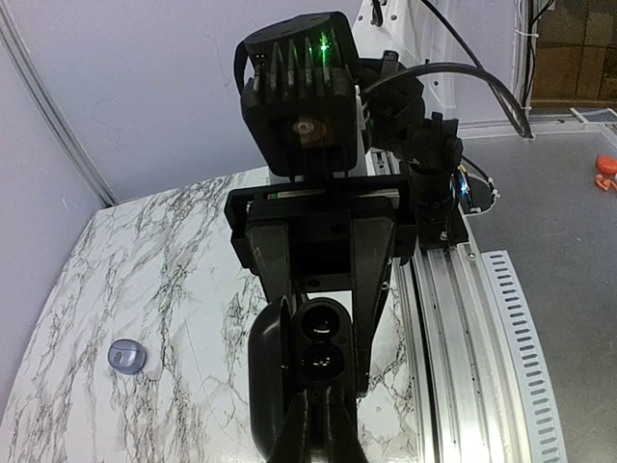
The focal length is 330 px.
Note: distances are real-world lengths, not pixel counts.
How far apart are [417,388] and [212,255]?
1.174 feet

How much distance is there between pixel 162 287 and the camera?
475mm

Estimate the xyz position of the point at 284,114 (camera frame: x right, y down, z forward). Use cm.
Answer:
(-0.9, -3.8, 9.6)

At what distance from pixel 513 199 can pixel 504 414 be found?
31.7 cm

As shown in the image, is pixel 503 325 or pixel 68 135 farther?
pixel 68 135

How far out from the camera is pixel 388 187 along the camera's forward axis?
6.41 inches

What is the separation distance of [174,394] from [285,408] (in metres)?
0.330

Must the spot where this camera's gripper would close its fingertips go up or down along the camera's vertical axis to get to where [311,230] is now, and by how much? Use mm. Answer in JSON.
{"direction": "up", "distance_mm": 57}

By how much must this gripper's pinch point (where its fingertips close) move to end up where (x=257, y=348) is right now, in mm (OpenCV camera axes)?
(-20, -16, 12)

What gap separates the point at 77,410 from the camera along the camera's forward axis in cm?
34.8

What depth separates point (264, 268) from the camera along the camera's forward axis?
0.465 feet

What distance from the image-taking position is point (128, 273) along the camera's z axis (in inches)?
20.53

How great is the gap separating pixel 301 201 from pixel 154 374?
358 mm

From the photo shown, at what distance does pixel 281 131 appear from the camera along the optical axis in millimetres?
104

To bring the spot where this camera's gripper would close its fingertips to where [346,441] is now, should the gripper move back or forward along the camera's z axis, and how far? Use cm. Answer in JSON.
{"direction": "back", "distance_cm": 2.8}

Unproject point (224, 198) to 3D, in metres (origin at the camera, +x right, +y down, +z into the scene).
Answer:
(-0.171, -0.075, 0.596)

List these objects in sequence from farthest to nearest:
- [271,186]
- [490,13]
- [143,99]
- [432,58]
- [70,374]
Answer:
[143,99]
[490,13]
[70,374]
[432,58]
[271,186]

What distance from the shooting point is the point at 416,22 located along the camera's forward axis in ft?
0.809

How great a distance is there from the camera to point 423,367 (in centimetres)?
30.9

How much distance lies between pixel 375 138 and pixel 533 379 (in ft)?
0.954

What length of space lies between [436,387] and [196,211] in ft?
1.642

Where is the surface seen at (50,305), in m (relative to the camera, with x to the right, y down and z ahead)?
(-0.556, 0.141, 0.521)

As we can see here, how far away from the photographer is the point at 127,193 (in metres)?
0.769

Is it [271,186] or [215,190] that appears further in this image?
[215,190]

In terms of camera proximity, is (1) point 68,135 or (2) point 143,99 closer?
(2) point 143,99

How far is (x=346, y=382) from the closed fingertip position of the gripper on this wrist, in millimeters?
22

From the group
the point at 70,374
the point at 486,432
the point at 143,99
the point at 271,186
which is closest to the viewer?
the point at 271,186
